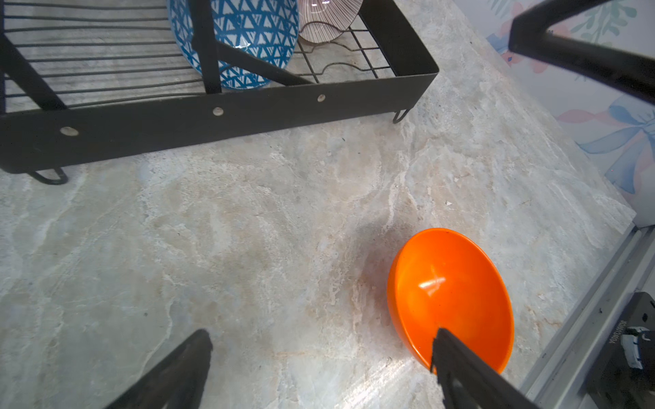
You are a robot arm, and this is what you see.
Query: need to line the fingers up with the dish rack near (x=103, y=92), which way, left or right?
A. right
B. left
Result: B
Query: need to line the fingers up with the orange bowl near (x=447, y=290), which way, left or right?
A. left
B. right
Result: B
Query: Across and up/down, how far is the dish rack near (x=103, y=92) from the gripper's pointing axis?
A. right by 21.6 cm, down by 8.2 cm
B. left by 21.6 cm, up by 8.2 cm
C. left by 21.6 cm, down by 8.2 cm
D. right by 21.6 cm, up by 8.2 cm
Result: B
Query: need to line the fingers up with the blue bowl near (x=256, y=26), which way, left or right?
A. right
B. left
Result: B
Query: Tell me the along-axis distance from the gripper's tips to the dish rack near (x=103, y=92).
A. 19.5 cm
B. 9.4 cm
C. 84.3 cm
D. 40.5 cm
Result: A
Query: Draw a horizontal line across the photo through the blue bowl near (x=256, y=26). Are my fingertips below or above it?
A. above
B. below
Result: B
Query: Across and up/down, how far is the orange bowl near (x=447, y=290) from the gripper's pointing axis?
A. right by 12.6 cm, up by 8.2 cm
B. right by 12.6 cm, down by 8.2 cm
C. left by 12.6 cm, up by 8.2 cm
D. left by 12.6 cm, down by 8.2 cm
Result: B
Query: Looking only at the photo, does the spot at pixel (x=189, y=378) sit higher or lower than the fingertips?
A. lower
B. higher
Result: A
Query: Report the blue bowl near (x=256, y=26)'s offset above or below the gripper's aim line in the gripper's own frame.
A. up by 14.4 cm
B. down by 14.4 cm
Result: A
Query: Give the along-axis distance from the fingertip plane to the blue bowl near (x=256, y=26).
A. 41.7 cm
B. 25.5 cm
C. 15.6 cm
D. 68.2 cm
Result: B
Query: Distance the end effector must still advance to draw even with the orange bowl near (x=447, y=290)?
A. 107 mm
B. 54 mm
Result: A
